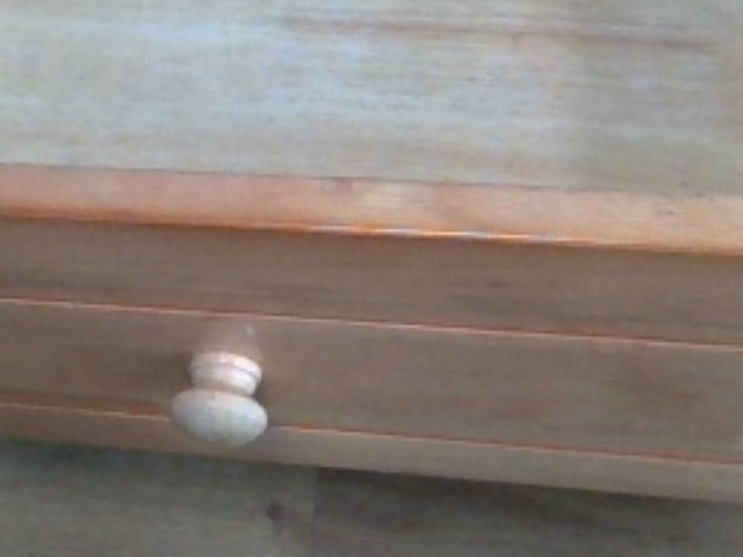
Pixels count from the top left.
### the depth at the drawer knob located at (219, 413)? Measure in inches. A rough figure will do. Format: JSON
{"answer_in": 11}

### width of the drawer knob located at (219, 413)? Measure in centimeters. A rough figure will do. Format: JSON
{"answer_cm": 2}

